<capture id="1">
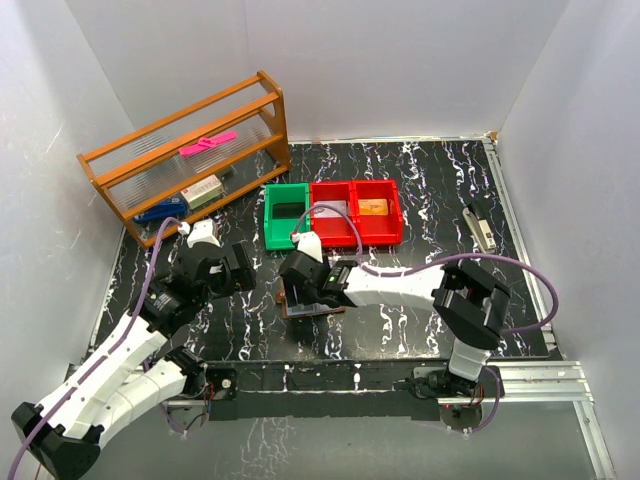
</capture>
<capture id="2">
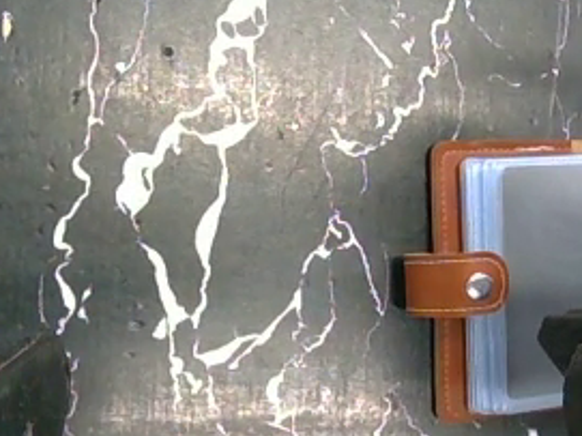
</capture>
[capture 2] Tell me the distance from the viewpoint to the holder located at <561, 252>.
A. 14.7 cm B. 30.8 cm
B. 30.8 cm
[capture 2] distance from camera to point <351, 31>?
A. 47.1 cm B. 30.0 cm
B. 30.0 cm
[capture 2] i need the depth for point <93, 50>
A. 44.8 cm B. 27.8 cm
B. 27.8 cm
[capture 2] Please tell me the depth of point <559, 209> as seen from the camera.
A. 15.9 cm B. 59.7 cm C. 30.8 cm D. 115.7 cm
C. 30.8 cm
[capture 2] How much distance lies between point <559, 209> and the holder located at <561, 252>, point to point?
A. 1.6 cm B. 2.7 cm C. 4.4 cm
A. 1.6 cm
